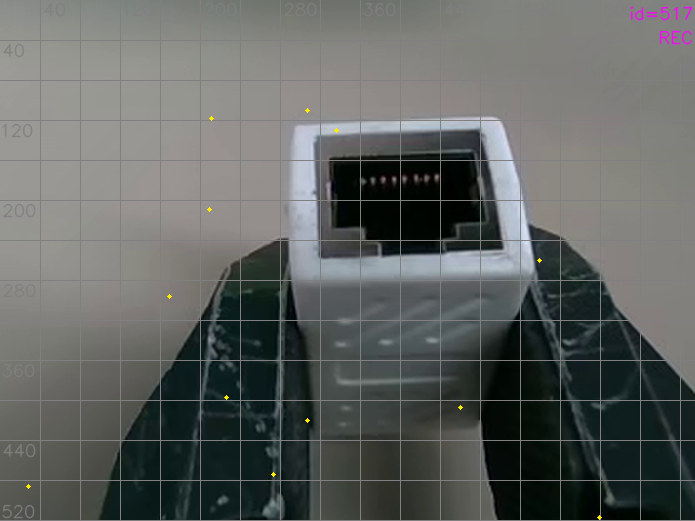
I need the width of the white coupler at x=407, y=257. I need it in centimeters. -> 2.1
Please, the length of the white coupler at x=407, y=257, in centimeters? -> 3.2
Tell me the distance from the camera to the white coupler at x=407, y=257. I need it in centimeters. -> 7.1
